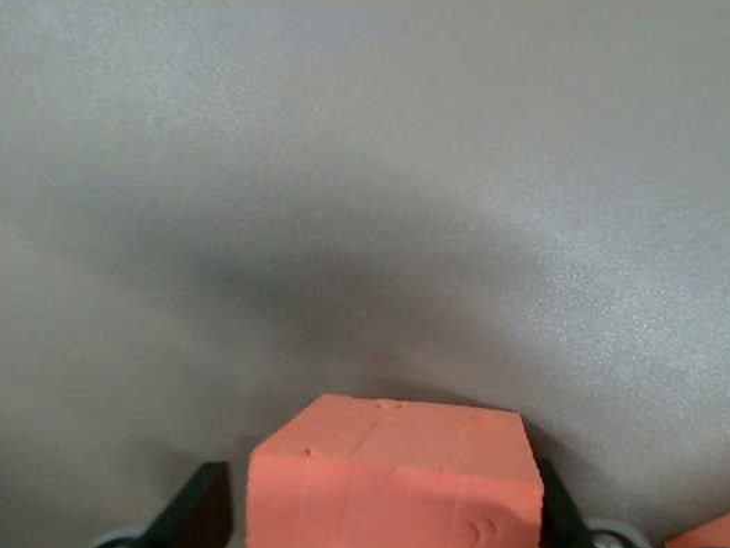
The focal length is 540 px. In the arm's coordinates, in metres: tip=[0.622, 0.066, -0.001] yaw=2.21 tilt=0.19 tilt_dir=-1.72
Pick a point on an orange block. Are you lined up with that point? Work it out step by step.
Orange block: pixel (387, 504)
Where the gripper would land: (378, 472)
Error right in the image ≈ 0.013 m
Error up in the image ≈ 0.013 m (measured in the arm's xy plane; from this camera angle, the point appears below the landing spot)
Image right, in the arm's axes = (cos(yaw), sin(yaw)) = (cos(2.21), sin(2.21)) = (-0.597, 0.803)
Image up, in the arm's axes = (-sin(yaw), cos(yaw)) = (-0.803, -0.597)
Move = error right * image right + error up * image up = 0.013 * (-0.597, 0.803) + 0.013 * (-0.803, -0.597) = (-0.018, 0.003) m
Target = tip + move = (0.622, 0.066) + (-0.018, 0.003) = (0.604, 0.069) m
Distance to move = sqrt((-0.018)^2 + 0.003^2) = 0.018 m
Lined up (within 0.02 m)? 0.018 < 0.02, so yes
